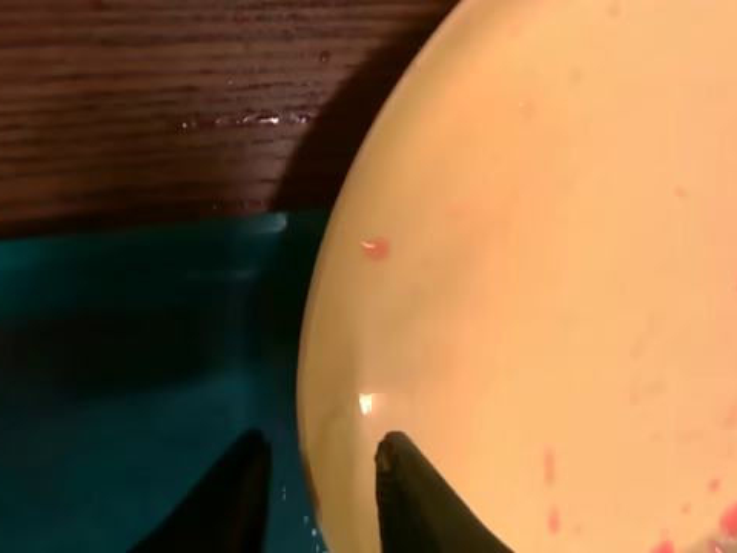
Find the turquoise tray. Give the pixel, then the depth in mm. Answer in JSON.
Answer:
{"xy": [33, 354], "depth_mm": 99}

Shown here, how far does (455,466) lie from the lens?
11.9 centimetres

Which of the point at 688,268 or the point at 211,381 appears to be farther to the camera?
the point at 688,268

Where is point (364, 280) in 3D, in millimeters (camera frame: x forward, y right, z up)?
(99, -1, -1)

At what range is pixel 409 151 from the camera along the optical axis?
0.10 meters

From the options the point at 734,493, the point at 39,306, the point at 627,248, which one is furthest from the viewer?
the point at 734,493

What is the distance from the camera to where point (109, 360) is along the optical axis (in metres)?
0.10

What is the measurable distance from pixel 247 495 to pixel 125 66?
0.09m

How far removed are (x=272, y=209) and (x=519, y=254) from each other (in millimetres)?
56

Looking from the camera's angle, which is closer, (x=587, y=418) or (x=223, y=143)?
(x=223, y=143)

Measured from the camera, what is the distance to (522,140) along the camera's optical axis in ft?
0.35

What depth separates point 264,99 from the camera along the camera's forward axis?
11.1 cm

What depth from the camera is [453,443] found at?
0.12 m

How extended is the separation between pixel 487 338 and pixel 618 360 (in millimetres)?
42

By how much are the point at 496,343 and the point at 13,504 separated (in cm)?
11.3

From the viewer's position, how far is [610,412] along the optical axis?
0.450 feet

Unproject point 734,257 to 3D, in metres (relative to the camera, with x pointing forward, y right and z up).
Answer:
(0.140, 0.097, 0.005)

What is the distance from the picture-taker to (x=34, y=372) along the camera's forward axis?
3.91 inches

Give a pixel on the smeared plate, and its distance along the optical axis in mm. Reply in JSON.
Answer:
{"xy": [568, 277], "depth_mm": 121}
